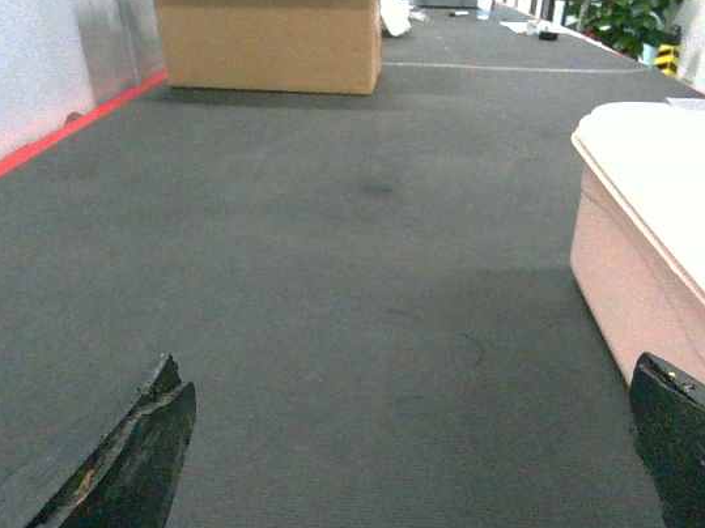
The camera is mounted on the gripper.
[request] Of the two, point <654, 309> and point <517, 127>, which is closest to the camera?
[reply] Point <654, 309>
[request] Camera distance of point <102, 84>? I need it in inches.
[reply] Around 42.7 inches
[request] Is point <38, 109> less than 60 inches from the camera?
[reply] Yes
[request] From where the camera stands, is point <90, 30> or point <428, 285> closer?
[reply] Point <428, 285>
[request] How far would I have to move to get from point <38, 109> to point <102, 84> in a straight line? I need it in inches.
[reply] Around 8.4 inches
